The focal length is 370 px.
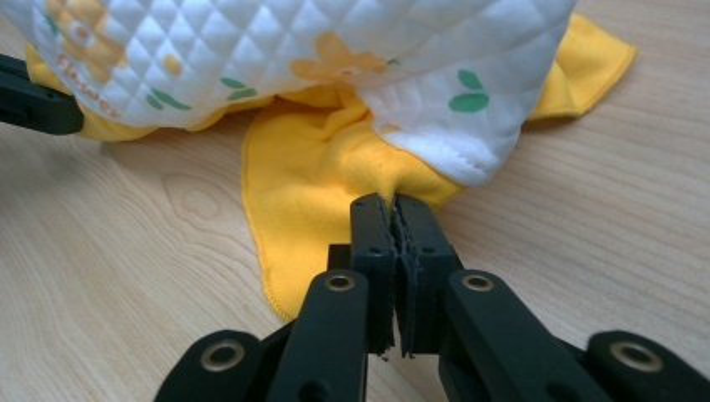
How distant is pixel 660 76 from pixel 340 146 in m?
0.135

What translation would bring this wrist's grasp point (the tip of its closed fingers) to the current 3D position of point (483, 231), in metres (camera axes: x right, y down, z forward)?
(0.037, 0.005, 0.018)

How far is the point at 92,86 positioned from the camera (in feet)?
0.454

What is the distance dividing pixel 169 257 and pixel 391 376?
0.347ft

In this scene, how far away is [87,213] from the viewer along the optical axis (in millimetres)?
183

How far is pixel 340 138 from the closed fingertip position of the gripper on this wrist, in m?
0.031

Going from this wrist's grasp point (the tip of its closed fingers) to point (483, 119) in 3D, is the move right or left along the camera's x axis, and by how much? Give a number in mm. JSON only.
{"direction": "right", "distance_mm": 23}

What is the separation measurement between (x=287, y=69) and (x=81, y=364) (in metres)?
0.138

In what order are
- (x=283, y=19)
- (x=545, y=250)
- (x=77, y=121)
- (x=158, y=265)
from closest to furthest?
(x=283, y=19) < (x=545, y=250) < (x=158, y=265) < (x=77, y=121)

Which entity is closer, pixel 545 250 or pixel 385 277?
pixel 385 277

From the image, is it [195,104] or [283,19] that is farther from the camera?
[195,104]

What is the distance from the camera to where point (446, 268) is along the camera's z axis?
7.4 centimetres

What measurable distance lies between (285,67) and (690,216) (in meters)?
0.138

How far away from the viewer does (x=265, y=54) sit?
100 mm

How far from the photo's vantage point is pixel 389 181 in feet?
0.328

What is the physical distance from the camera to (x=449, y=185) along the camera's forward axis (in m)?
0.102

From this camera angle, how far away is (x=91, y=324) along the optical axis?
14.9 centimetres

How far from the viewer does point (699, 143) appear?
0.128 metres

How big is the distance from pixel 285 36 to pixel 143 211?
119 millimetres

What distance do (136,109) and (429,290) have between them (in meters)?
0.133

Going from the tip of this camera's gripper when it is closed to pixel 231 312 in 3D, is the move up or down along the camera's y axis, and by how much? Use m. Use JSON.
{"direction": "down", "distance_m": 0.036}

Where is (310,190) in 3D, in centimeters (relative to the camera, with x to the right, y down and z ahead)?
(-1.5, -0.4, 12.4)

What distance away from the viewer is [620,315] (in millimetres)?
107

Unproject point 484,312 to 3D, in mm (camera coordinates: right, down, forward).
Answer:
(22, 19, 60)

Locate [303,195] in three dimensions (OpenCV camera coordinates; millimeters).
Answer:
(-17, -2, 123)

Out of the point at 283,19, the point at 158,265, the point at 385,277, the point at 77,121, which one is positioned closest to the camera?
the point at 385,277

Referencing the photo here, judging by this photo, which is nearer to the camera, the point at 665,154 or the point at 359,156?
the point at 359,156
